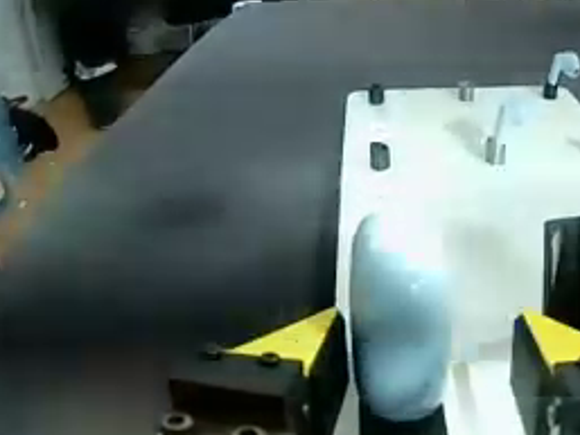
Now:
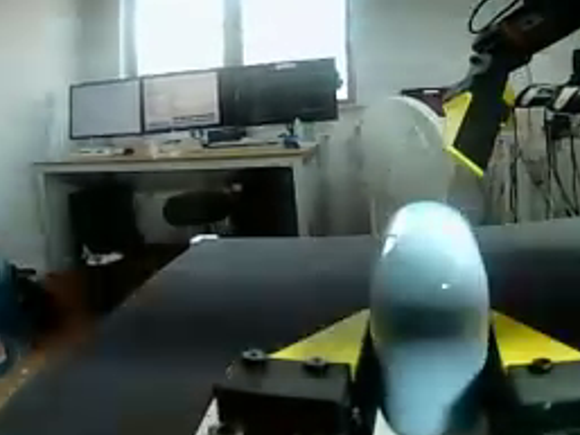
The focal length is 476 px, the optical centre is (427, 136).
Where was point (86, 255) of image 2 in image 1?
[79, 71]
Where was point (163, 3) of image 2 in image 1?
out of view
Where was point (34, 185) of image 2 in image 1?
[22, 8]
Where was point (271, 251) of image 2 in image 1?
[328, 9]
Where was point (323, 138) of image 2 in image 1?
out of view
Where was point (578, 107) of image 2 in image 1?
out of view
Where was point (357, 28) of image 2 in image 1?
out of view
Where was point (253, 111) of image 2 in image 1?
out of view
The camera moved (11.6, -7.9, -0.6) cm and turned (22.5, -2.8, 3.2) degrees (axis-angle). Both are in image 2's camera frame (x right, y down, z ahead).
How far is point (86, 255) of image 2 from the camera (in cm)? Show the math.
Same point in image 1: (79, 71)
Lens distortion: too large to triangulate
Estimated depth ≈ 176.3 cm
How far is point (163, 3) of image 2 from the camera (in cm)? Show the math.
Same point in image 1: out of view, so can't triangulate
Estimated depth ≈ 274.7 cm
